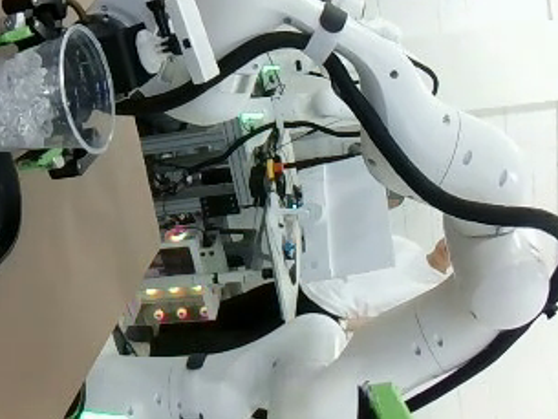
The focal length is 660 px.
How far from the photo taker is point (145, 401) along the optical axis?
0.91 metres

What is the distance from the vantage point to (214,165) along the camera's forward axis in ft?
9.11

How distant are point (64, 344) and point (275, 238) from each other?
2.09 metres

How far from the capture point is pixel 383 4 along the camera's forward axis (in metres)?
4.13

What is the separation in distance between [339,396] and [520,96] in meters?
3.91

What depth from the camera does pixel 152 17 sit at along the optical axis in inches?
21.95

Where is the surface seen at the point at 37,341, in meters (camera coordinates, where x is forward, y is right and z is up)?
(0.623, -0.241, -0.133)

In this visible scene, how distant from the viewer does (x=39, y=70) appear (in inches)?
16.24

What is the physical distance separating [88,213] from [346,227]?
6.553 ft

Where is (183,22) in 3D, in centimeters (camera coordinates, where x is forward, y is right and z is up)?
(54.1, -7.8, 15.9)

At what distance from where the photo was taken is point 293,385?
2.795 feet

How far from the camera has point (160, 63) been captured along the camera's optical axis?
0.57m

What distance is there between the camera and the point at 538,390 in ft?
11.52

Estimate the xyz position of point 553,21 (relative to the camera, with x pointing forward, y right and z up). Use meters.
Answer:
(4.009, 1.839, 1.233)

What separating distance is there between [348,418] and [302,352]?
0.13 m

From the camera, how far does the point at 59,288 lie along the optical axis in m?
0.69

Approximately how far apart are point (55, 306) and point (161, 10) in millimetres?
335

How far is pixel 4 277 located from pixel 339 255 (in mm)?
2120
